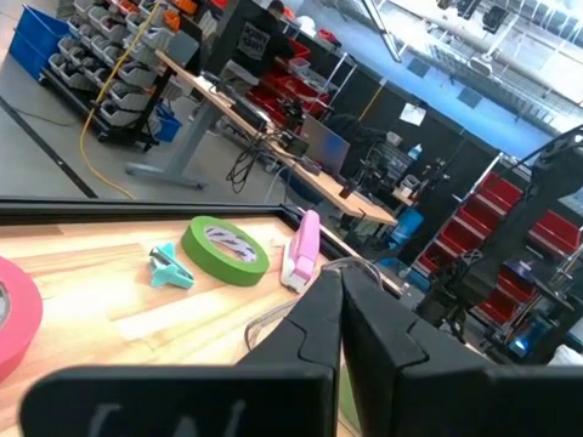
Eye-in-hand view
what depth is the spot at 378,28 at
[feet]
16.7
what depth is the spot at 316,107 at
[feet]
16.9
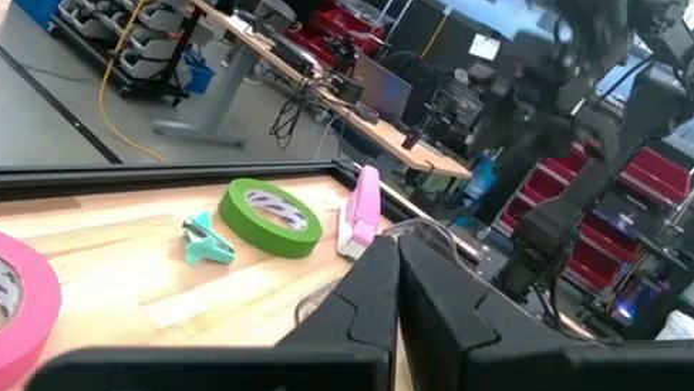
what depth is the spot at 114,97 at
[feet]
9.2
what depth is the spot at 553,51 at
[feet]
1.4
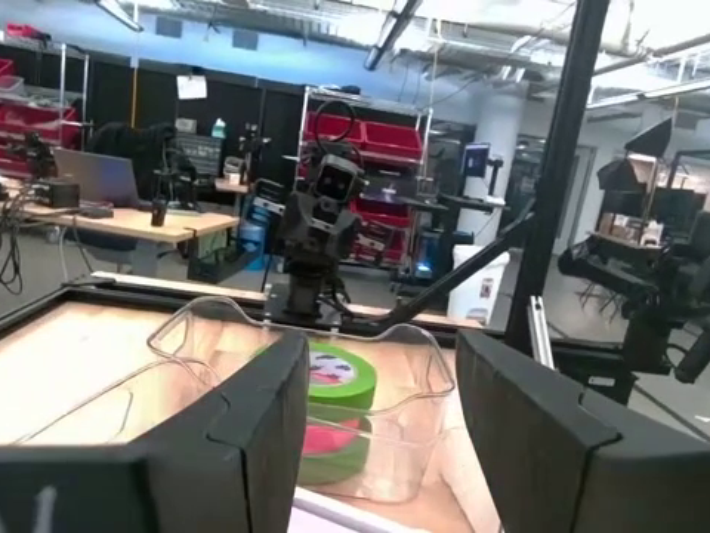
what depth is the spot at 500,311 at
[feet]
14.3
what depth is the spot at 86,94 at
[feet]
15.3
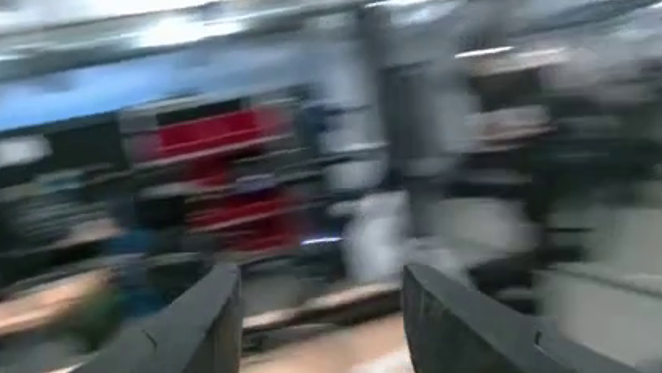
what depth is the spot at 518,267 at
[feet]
2.9
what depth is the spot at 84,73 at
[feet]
13.8
